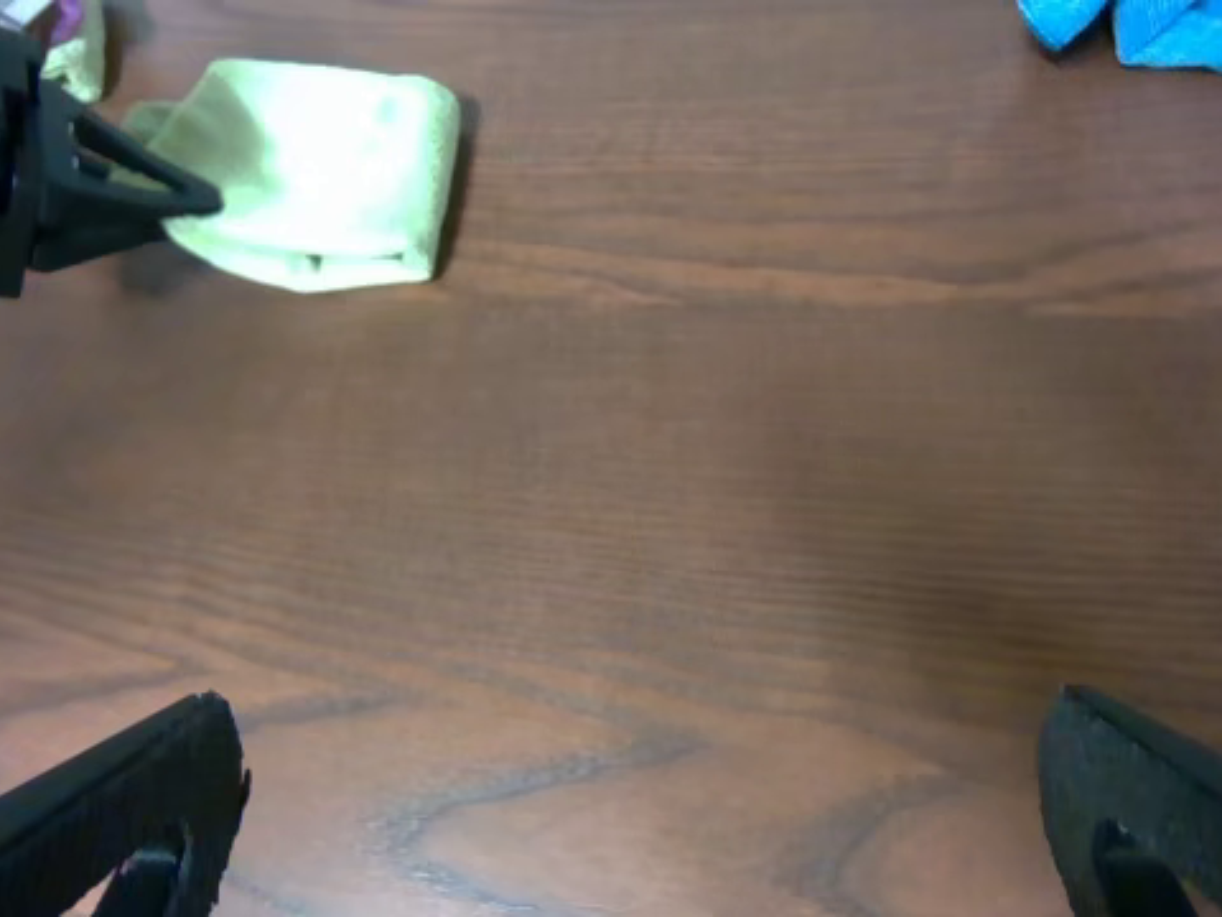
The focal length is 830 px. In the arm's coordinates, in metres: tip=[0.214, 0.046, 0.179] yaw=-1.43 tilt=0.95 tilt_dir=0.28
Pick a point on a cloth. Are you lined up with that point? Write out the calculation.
Cloth: at (322, 141)
Spot straight below the gripper: (736, 855)
Gap right in the image ≈ -0.176 m
Gap up in the image ≈ 0.303 m
Image right, in the arm's axes = (cos(yaw), sin(yaw)) = (cos(-1.43), sin(-1.43)) = (0.140, -0.990)
Image up, in the arm's axes = (-sin(yaw), cos(yaw)) = (0.990, 0.140)
Move = gap right × image right + gap up × image up = -0.176 × (0.140, -0.990) + 0.303 × (0.990, 0.140) = (0.275, 0.217) m
Target = tip + move = (0.214, 0.046) + (0.275, 0.217) = (0.489, 0.263) m
Length of the move = √(0.275² + 0.217²) = 0.350 m
Lined up (within 0.02 m)? 0.350 ≥ 0.02, so no
